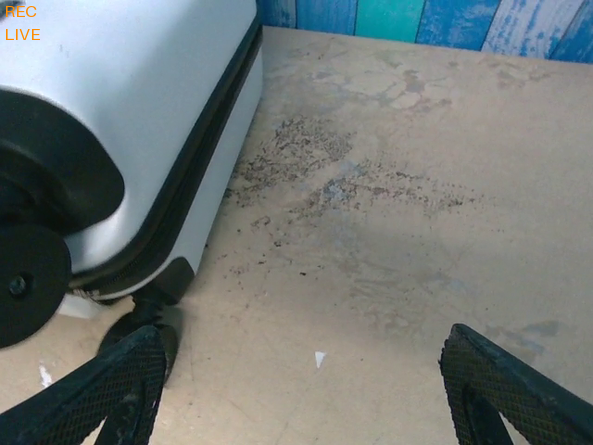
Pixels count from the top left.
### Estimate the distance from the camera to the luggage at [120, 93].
about 198 mm

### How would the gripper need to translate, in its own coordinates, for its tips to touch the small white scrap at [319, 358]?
right by 16 mm; down by 180 mm; forward by 155 mm

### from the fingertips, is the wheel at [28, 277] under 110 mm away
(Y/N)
N

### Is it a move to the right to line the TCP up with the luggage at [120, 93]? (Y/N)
N

